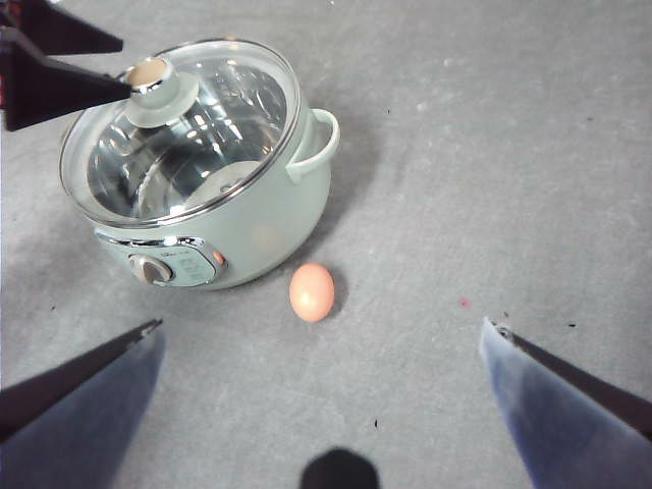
To grasp the pot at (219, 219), the jaws have to slide left.
Only counting the approach direction, the egg is forward of the fingertip plane by 26 cm.
Counting only the direction the gripper points, the pot is ahead of the jaw tips by 25 cm.
The egg lies to the gripper's left.
